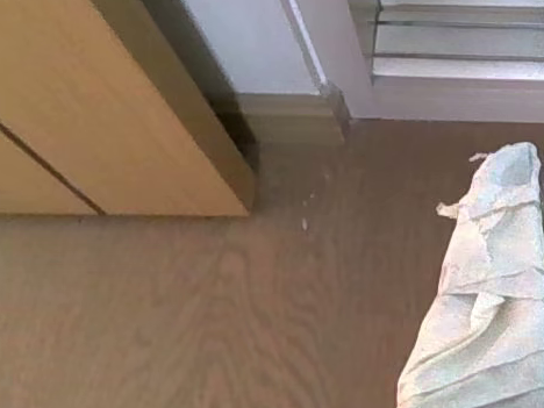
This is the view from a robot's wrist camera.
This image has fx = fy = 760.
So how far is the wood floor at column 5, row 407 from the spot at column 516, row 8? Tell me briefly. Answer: Estimated: 0.655 metres.
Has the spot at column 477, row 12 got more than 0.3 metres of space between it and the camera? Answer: yep
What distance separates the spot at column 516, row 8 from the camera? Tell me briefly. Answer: 0.764 metres, roughly.
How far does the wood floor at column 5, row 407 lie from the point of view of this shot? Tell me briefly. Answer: Around 0.820 metres.
